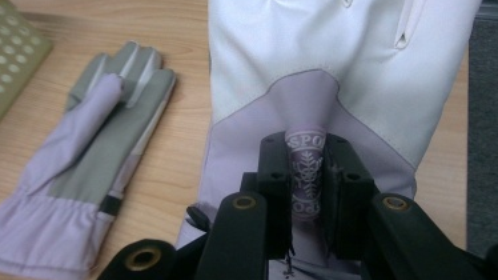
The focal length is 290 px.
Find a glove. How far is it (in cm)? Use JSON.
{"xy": [51, 220], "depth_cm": 23.9}
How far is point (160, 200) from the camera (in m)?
0.266
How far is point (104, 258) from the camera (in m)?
0.251
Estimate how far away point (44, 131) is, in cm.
32.6
